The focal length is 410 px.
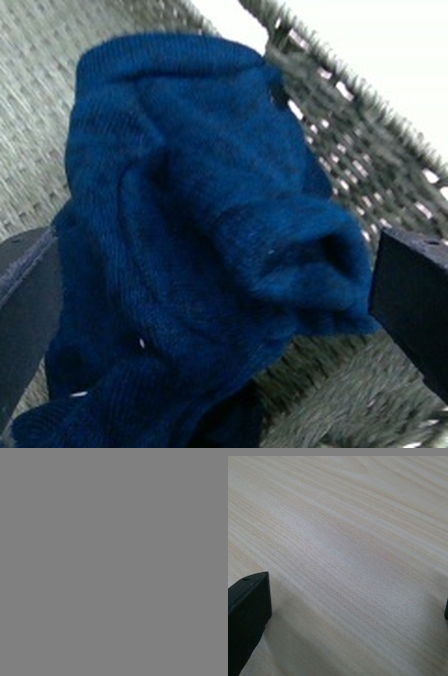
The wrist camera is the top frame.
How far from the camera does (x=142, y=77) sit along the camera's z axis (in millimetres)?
151

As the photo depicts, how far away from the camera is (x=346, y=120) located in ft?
0.563

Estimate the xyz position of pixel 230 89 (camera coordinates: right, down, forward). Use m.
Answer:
(0.002, -0.053, 0.160)

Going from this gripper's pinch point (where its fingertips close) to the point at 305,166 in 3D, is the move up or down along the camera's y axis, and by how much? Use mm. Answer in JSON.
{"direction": "up", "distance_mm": 32}

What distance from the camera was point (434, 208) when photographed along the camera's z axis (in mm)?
163

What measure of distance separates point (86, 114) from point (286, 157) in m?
0.078

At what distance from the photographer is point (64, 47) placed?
267 millimetres

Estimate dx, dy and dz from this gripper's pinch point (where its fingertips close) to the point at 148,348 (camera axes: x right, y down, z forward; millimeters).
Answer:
(-22, 33, 15)

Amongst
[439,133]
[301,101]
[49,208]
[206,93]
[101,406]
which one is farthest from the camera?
[439,133]

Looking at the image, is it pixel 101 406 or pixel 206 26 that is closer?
pixel 101 406

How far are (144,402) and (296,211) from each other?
3.03 inches

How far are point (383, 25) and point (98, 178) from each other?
276 millimetres

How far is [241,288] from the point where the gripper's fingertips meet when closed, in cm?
2.0

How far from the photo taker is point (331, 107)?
174mm

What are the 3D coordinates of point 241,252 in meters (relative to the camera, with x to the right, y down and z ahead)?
(0.005, 0.008, 0.118)

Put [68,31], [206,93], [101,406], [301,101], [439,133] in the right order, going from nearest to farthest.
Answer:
[101,406]
[206,93]
[301,101]
[68,31]
[439,133]

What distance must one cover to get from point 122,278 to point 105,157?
44 mm

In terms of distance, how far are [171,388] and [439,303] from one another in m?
0.084

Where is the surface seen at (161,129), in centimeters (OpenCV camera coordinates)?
(-2.3, -3.4, 14.5)

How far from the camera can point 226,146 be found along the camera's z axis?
143 mm

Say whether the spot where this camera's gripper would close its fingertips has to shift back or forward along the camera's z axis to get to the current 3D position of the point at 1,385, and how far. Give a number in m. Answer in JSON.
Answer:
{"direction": "back", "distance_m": 0.049}

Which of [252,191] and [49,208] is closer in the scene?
[252,191]

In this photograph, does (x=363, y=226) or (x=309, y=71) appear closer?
(x=309, y=71)

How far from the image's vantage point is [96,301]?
0.153 m

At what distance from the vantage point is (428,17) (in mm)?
324

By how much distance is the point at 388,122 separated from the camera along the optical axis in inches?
6.00
